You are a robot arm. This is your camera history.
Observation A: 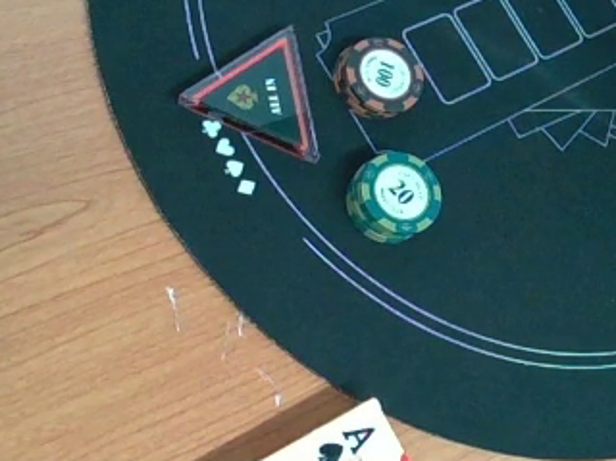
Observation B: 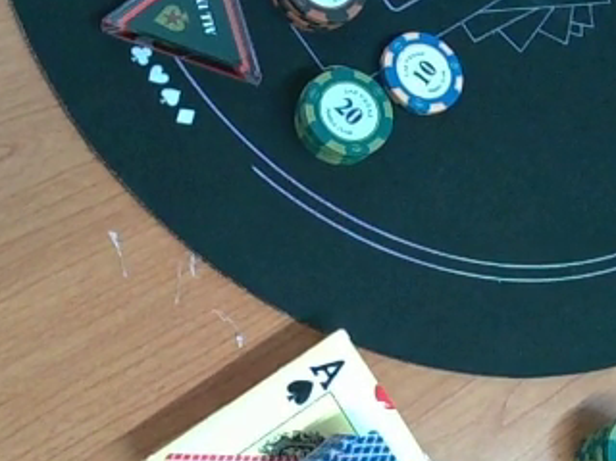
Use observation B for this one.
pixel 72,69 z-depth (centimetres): 31.6
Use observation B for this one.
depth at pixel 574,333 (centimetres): 35.3
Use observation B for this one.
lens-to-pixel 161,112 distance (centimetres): 32.3
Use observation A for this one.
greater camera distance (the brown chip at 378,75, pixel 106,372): brown chip at 378,75
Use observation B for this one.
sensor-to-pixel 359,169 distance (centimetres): 34.2
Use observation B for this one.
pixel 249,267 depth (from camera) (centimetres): 31.5
